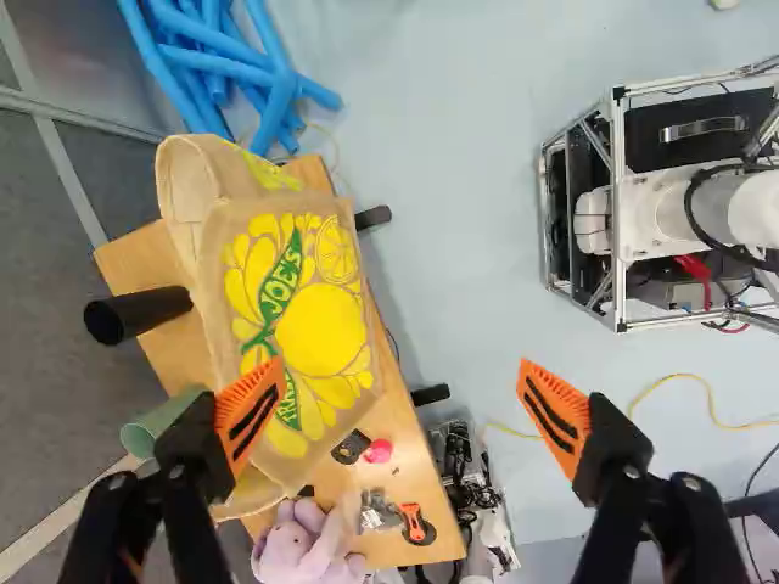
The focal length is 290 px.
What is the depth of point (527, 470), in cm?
152.0
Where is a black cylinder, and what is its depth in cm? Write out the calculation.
Location: (123, 315)
Edges: (134, 293), (142, 333)
Span in the image = √((142 - 134)² + (333 - 293)²) = 41 px
Actual span ≈ 7.7 cm
Distance = focal length × actual span / span in the image = 290 × 7.7 / 41 = 54.5 cm
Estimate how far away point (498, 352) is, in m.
1.367
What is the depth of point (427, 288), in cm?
133.2
